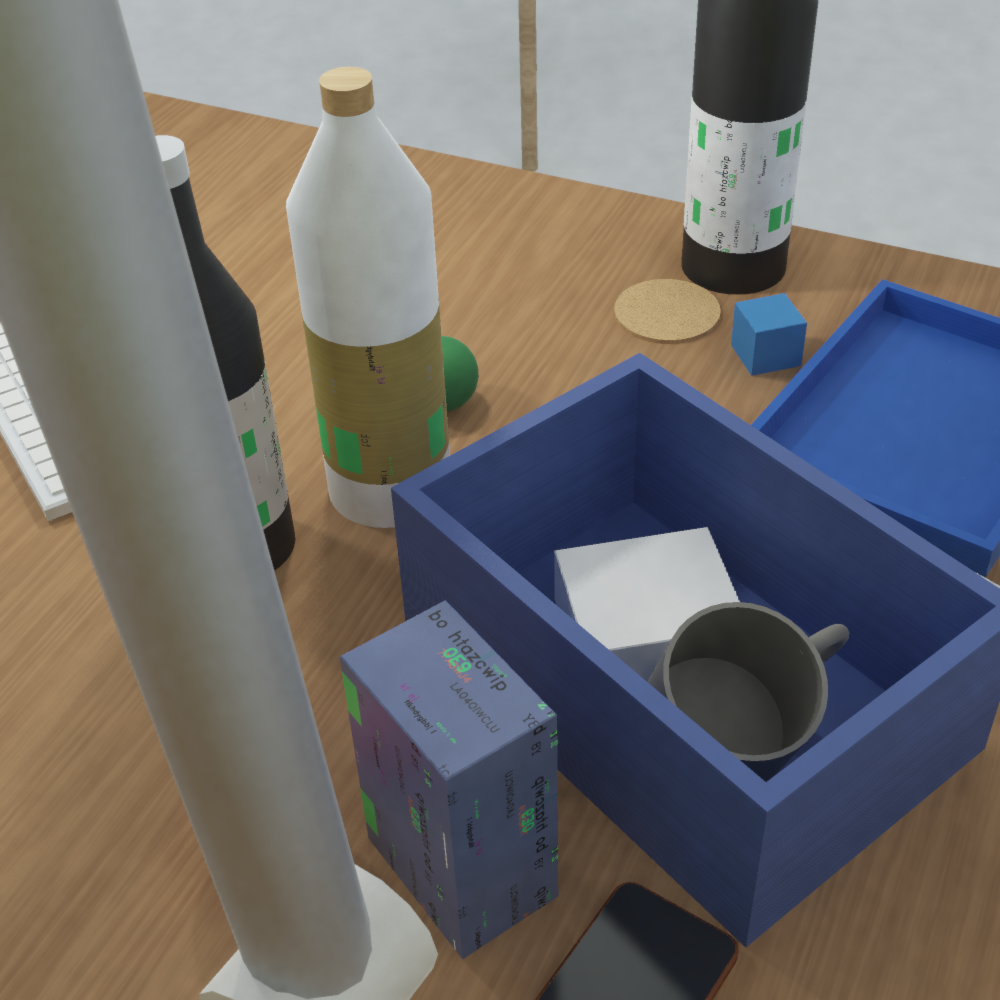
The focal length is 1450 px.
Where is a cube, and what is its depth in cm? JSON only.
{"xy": [768, 334], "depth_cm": 109.3}
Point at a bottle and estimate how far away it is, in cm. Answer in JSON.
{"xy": [368, 303], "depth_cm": 87.8}
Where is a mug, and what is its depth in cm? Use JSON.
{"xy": [749, 680], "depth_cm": 83.9}
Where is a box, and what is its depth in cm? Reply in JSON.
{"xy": [455, 774], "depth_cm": 65.8}
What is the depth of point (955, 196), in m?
2.478
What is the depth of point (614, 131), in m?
2.681
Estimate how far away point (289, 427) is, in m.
1.088
